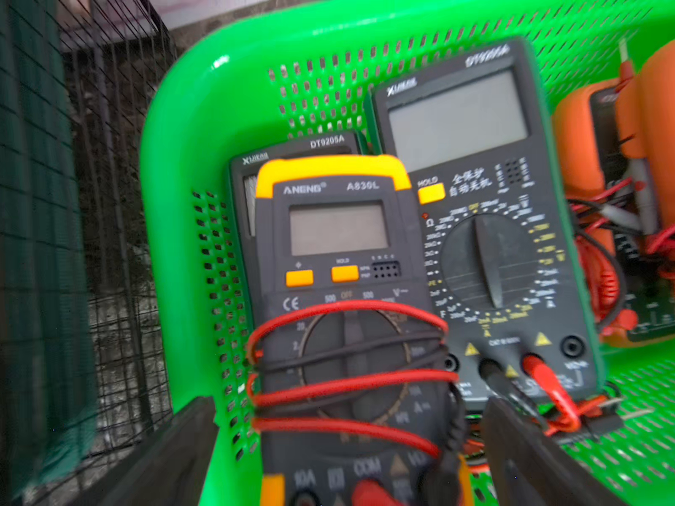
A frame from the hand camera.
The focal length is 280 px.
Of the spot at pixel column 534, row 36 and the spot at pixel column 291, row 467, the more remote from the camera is the spot at pixel column 534, row 36.
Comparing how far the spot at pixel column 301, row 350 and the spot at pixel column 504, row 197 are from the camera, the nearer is the spot at pixel column 301, row 350.
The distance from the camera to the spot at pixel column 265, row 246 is 115 millimetres.
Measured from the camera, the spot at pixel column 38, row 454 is 113 millimetres away.
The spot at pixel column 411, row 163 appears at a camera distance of 145 millimetres.
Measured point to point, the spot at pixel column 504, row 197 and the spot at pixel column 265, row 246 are 112 millimetres apart.
